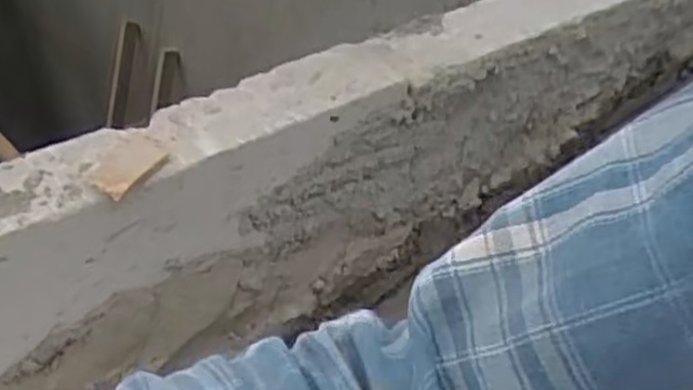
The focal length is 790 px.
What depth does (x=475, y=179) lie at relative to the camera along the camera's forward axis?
872 mm

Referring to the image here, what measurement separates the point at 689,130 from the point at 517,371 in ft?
0.266

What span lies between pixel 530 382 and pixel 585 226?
4.6 cm

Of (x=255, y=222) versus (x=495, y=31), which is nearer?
(x=255, y=222)

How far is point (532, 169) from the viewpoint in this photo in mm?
912

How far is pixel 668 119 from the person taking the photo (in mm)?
240

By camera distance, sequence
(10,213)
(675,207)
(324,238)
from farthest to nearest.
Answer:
(324,238)
(10,213)
(675,207)

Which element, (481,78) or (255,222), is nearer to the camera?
(255,222)

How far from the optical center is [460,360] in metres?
0.238

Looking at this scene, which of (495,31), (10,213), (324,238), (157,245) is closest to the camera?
(10,213)

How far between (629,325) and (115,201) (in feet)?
1.554

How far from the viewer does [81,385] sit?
0.672m

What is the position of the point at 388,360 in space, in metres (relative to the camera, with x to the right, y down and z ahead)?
(0.014, 0.054, 0.263)

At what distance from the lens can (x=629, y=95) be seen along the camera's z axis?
37.96 inches

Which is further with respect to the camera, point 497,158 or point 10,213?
point 497,158

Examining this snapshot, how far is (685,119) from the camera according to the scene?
0.234m

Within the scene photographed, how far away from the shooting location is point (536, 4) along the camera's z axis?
0.929 m

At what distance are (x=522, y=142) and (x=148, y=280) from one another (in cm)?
44.4

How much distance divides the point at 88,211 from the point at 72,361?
0.476ft

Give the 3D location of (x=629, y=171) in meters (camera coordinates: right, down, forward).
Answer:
(0.079, -0.007, 0.233)

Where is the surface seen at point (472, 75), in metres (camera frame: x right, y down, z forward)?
(0.124, -0.118, 0.804)

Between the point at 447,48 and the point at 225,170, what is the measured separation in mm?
284

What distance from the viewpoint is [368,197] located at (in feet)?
2.594
